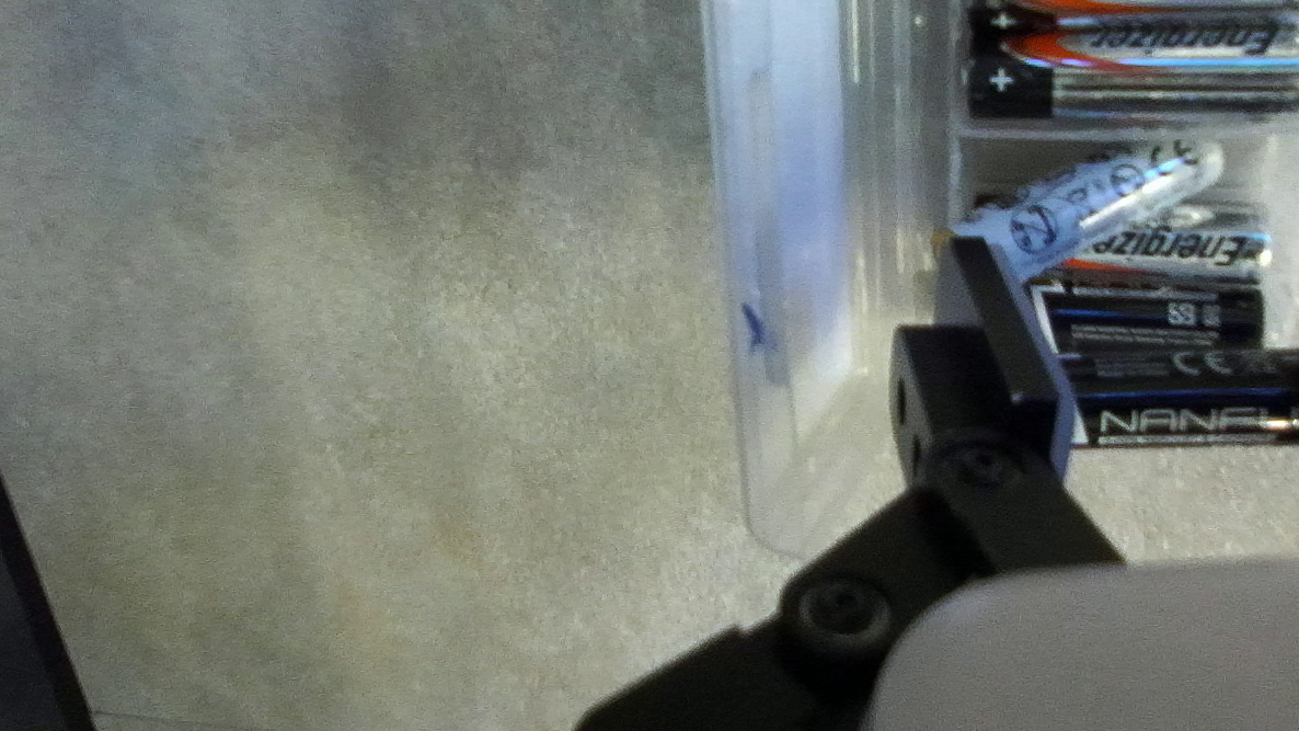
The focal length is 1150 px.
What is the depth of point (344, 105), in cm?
25.1
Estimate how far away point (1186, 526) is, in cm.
22.8
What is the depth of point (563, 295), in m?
0.251
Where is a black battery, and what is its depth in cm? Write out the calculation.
Position in the image: (1181, 396)
Endpoints: (1197, 350), (1200, 445)
Span in pixels = √((1200 - 1197)² + (445 - 350)²) = 95 px
Real span ≈ 1.3 cm
Distance from the camera = focal length × real span / span in pixels = 1150 × 1.3 / 95 = 15.7 cm
